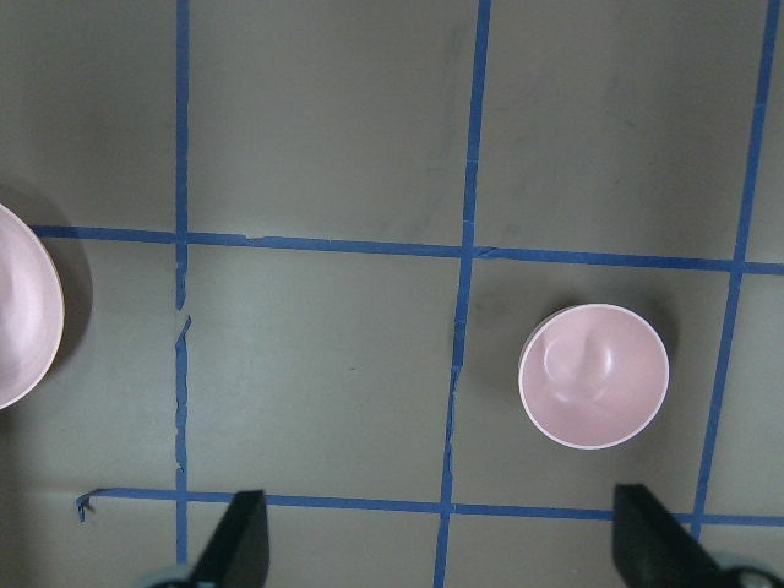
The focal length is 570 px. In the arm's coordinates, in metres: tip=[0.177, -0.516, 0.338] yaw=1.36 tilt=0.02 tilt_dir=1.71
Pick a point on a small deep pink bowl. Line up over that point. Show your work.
Small deep pink bowl: pixel (594, 376)
Spot straight below the gripper: (405, 324)
Error right in the image ≈ 0.162 m
Error up in the image ≈ -0.049 m
Image right, in the arm's axes = (cos(yaw), sin(yaw)) = (cos(1.36), sin(1.36)) = (0.209, 0.978)
Image up, in the arm's axes = (-sin(yaw), cos(yaw)) = (-0.978, 0.209)
Move = error right · image right + error up · image up = 0.162 · (0.209, 0.978) + (-0.049) · (-0.978, 0.209) = (0.082, 0.148) m
New position = tip + move = (0.177, -0.516) + (0.082, 0.148) = (0.259, -0.368) m
Distance to move = √(0.082² + 0.148²) = 0.169 m
Lined up before the move (within 0.02 m)? 0.169 ≥ 0.02, so no
